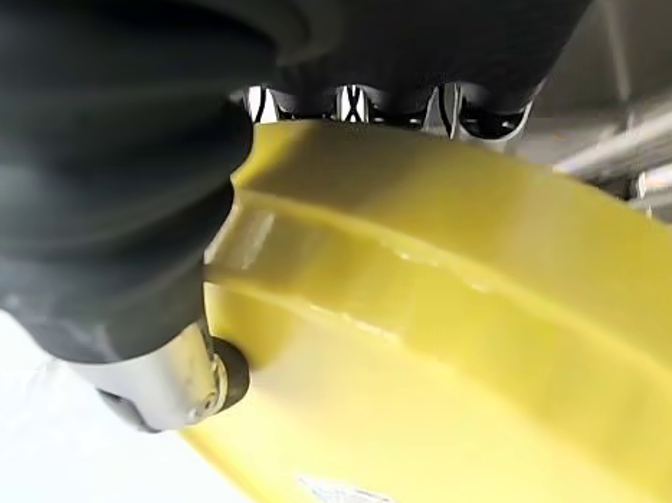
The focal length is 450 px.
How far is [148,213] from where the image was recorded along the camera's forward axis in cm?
6.1

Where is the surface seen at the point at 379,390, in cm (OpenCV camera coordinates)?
(1.1, 3.4, 10.9)

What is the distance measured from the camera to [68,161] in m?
0.053

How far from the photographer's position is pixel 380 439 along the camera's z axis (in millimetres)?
125

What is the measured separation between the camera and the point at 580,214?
8.1 centimetres

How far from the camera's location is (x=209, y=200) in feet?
0.238

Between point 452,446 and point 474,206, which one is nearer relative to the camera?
point 474,206

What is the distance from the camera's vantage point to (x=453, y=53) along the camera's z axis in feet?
0.258

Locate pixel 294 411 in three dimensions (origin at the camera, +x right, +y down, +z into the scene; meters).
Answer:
(-0.013, 0.051, 0.141)

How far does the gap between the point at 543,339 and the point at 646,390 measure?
16 millimetres

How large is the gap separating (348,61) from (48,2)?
49mm

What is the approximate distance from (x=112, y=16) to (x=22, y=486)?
1.656ft

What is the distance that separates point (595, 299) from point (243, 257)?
0.211 ft

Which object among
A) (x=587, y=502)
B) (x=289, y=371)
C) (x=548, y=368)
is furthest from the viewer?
(x=289, y=371)

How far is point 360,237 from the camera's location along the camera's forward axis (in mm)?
82

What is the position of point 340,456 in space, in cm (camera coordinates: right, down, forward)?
(0.1, 6.8, 14.5)

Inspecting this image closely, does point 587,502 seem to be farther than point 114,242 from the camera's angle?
Yes

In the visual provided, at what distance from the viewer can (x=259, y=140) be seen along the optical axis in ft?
0.347

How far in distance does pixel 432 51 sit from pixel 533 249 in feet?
0.123

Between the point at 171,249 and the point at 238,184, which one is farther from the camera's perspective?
the point at 238,184

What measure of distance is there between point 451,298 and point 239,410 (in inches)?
4.38

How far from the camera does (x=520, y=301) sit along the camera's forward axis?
0.071 m

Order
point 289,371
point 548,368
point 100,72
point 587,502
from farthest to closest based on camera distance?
1. point 289,371
2. point 587,502
3. point 548,368
4. point 100,72
